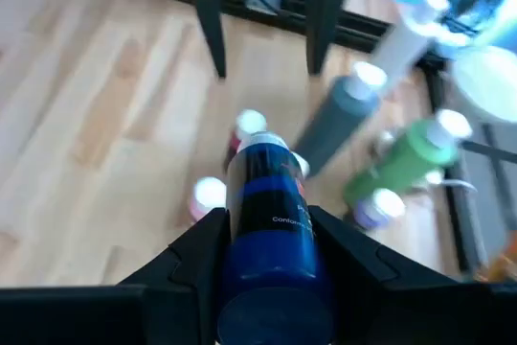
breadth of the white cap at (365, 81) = 3 centimetres.
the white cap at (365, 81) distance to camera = 27 centimetres.
